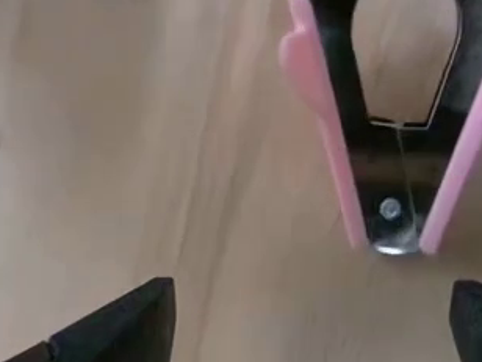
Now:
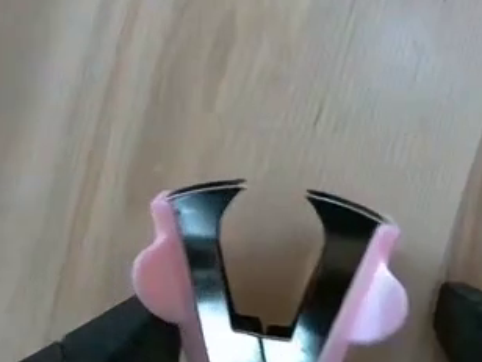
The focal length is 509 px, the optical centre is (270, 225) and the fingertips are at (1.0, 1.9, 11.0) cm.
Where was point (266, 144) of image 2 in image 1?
out of view
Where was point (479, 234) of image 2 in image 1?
out of view
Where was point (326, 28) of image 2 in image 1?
out of view
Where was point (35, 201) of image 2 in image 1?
[189, 22]
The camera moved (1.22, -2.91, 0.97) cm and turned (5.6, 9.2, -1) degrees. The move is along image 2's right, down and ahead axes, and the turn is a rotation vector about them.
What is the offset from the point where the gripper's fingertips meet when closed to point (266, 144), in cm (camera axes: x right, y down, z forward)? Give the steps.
Match in image 1: out of view, so can't triangulate
Depth ~ 10.0 cm
Right of the camera = (x - centre x) * depth / focal length = (266 - 270) * 10.0 / 509 = -0.1 cm
Down from the camera = (y - centre y) * depth / focal length = (144 - 225) * 10.0 / 509 = -1.6 cm
From the fingertips = (right, down, depth) - fingertips = (-0.1, -1.6, 10.0) - (1.0, 1.9, 11.0) = (-1.1, -3.5, -1.0) cm
Would the fingertips close on that exact spot? no
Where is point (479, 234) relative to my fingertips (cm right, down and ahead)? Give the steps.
Match in image 1: out of view, so can't triangulate
Depth ~ 9.9 cm
Right of the camera = (x - centre x) * depth / focal length = (479 - 270) * 9.9 / 509 = 4.1 cm
Down from the camera = (y - centre y) * depth / focal length = (234 - 225) * 9.9 / 509 = 0.2 cm
From the fingertips = (right, down, depth) - fingertips = (4.1, 0.2, 9.9) - (1.0, 1.9, 11.0) = (3.1, -1.7, -1.1) cm
Would the fingertips close on that exact spot? no
